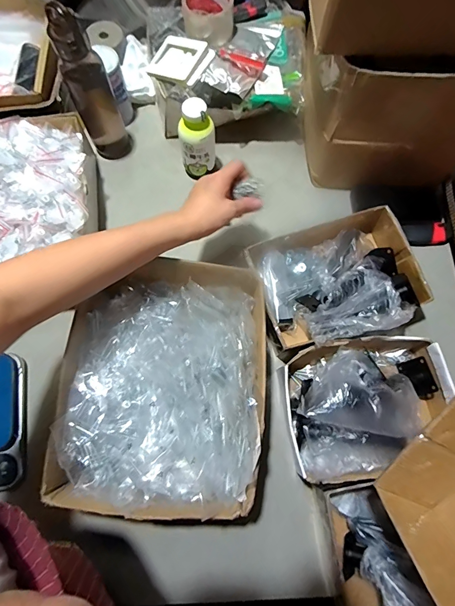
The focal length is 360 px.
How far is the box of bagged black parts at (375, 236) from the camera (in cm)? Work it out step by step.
Opposite edges: (265, 304), (413, 252)
Physical size ≈ 25.3 cm
Size in pixels = √((413 − 265)² + (304 − 252)²) = 157 px
Distance = focal length × physical size ÷ size in pixels = 360 × 25.3 ÷ 157 = 58.0 cm
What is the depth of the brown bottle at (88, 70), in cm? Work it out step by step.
Opposite edges: (54, 0), (115, 159)
Physical size ≈ 28.5 cm
Size in pixels = √((115 − 54)² + (159 − 0)²) = 170 px
Distance = focal length × physical size ÷ size in pixels = 360 × 28.5 ÷ 170 = 60.4 cm
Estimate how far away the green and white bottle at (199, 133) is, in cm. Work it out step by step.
Opposite edges: (191, 97), (199, 179)
Physical size ≈ 14.3 cm
Size in pixels = √((199 − 191)² + (179 − 97)²) = 82 px
Distance = focal length × physical size ÷ size in pixels = 360 × 14.3 ÷ 82 = 62.8 cm
